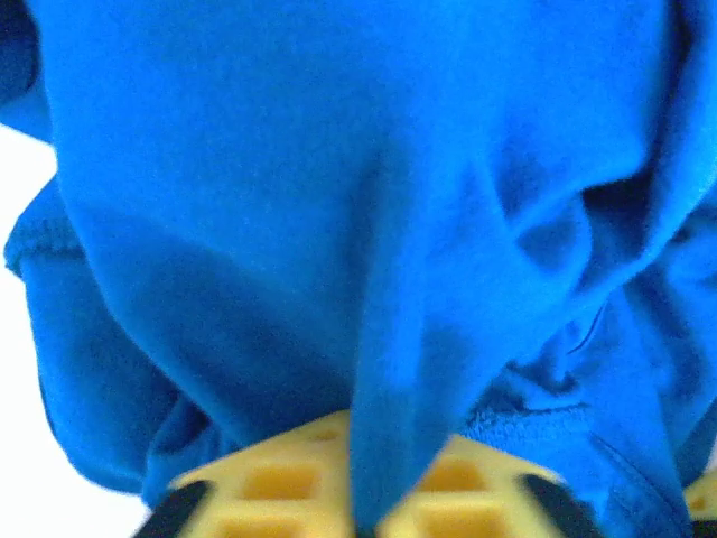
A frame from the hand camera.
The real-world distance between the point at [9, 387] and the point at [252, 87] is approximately 97 millimeters.
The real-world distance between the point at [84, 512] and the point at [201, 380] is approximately 59 millimeters.
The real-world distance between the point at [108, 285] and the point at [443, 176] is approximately 61 millimeters.
